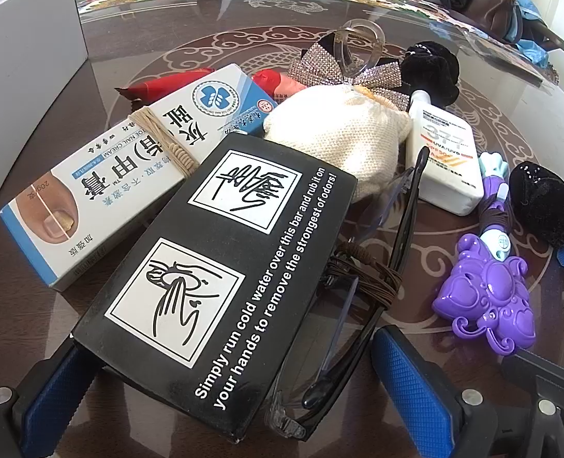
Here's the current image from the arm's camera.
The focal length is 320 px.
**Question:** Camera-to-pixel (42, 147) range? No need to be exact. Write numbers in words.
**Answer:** Six inches.

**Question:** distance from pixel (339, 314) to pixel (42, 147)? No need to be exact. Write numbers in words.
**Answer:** Eight inches.

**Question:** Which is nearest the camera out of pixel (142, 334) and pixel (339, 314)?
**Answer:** Pixel (142, 334).

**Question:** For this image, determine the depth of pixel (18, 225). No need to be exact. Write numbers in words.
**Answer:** Four inches.

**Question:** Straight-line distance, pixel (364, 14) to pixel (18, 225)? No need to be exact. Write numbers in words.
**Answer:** Nineteen inches.

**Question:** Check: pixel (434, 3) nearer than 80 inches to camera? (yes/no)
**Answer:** Yes.

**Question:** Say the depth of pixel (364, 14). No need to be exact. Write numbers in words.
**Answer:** Fifteen inches.

